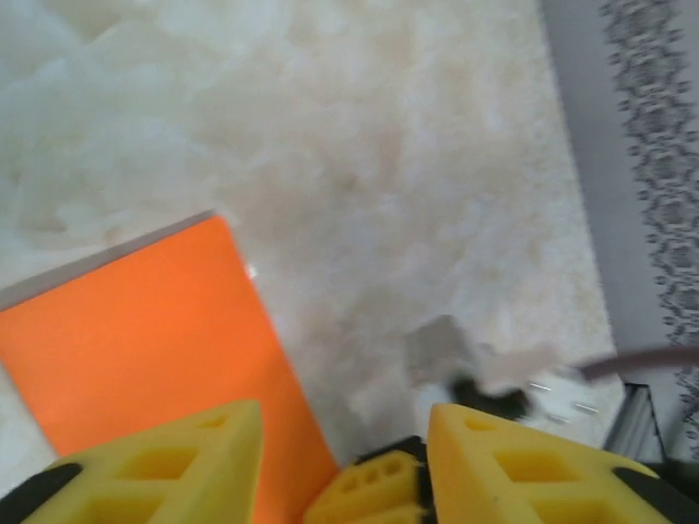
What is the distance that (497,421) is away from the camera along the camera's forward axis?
0.263ft

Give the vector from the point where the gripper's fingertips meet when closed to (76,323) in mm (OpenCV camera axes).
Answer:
(-95, -14, 58)

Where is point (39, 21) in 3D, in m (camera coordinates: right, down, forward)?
(-0.109, -0.088, 0.153)

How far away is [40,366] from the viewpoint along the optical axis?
0.143 metres

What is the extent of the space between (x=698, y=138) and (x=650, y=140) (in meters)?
0.047

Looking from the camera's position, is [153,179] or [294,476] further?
[294,476]

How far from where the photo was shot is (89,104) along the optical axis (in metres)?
0.161

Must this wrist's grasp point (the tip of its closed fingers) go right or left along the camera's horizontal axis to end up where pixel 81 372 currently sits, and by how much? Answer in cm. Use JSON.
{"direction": "left", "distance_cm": 9.3}

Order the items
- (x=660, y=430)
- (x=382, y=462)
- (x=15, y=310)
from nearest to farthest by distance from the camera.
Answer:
(x=15, y=310) → (x=382, y=462) → (x=660, y=430)

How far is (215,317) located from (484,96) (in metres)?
0.312

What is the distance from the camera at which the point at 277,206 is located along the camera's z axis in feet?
0.708

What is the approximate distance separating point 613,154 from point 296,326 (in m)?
0.550

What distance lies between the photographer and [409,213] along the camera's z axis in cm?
28.7

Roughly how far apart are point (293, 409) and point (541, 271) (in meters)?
0.309

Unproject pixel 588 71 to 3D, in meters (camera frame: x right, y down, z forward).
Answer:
(0.323, -0.255, 0.559)

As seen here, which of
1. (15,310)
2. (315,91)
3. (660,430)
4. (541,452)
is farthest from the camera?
(660,430)

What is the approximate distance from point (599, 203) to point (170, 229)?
60.3 centimetres

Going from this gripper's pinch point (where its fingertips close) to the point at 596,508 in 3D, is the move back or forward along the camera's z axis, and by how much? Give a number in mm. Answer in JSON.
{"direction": "back", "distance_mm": 36}

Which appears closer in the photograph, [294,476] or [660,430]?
[294,476]

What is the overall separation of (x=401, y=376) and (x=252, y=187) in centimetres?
14.5

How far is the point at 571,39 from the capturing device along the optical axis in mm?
559

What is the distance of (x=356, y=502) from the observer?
0.593ft

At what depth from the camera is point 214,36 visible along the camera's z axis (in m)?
0.200

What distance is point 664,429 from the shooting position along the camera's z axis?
0.639 metres

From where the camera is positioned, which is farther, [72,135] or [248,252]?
[248,252]

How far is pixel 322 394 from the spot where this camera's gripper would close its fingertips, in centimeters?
13.4

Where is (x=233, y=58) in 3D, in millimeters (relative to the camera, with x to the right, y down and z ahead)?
(-53, -100, 206)
